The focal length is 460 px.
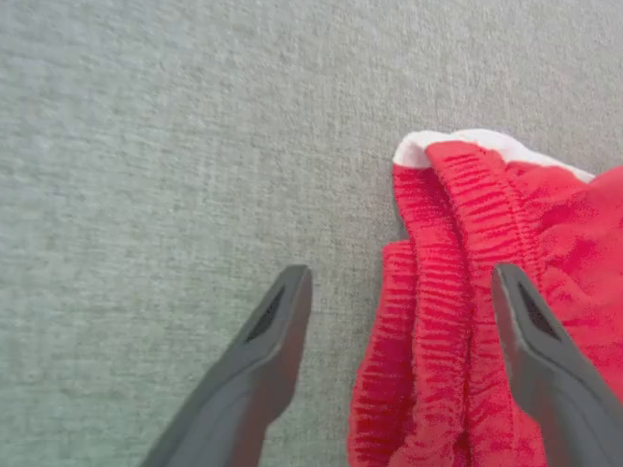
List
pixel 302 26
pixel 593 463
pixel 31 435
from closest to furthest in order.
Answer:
pixel 593 463 < pixel 31 435 < pixel 302 26

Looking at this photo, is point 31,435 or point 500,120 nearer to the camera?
point 31,435

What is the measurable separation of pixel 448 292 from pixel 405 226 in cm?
3.0

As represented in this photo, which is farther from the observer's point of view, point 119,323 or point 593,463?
point 119,323

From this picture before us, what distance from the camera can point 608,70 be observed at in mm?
202

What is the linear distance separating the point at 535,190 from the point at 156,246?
10.8cm

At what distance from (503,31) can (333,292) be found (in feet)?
0.45

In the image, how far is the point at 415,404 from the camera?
11.5 cm

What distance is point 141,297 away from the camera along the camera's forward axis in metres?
0.12

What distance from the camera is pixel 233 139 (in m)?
0.13

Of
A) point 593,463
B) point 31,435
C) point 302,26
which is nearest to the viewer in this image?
point 593,463

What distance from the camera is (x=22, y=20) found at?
0.396 feet

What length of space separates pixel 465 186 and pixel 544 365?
0.07 m

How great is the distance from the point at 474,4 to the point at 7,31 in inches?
6.11

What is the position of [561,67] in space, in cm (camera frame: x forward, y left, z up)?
(18.8, -11.3, 7.6)

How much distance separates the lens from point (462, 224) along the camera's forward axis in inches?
4.67

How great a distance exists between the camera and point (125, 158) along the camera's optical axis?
0.12m

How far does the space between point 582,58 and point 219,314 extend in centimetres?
19.8

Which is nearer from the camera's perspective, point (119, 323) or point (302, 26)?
point (119, 323)

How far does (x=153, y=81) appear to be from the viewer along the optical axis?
0.417 feet

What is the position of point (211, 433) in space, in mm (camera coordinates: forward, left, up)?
(70, 13, -28)

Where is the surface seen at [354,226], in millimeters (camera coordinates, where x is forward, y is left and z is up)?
(137, -13, 2)

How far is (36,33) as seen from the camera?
0.12 metres
